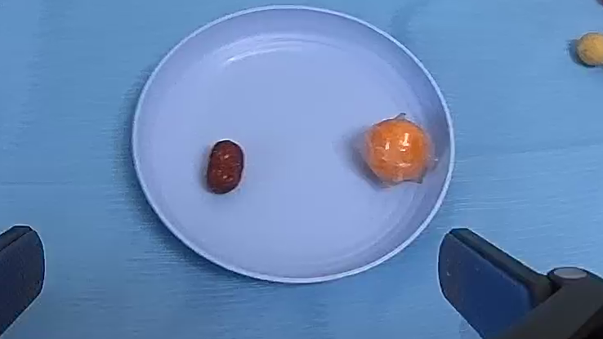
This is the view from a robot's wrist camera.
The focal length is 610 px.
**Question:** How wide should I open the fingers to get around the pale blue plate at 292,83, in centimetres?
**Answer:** 20.2 centimetres.

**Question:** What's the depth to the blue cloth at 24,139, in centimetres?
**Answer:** 39.4 centimetres.

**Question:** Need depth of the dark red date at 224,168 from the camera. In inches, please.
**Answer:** 14.3 inches.

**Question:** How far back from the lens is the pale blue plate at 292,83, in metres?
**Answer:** 0.416 metres.

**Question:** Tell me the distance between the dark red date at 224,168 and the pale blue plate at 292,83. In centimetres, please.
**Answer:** 8.6 centimetres.

